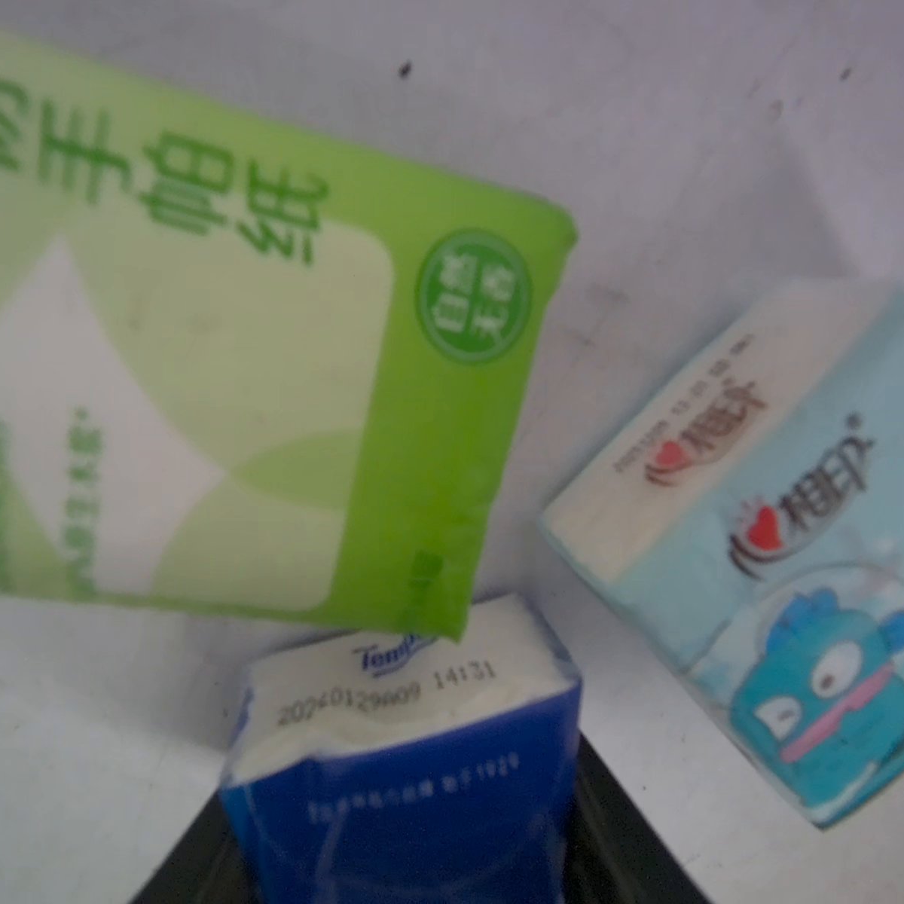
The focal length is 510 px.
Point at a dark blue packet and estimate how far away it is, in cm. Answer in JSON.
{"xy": [399, 768], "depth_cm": 6.3}
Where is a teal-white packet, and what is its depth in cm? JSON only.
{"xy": [813, 587], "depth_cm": 7.0}
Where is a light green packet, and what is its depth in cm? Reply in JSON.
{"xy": [126, 352], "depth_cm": 4.7}
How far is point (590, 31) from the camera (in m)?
0.067
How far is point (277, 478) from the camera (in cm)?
5.2
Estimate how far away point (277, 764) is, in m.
0.063
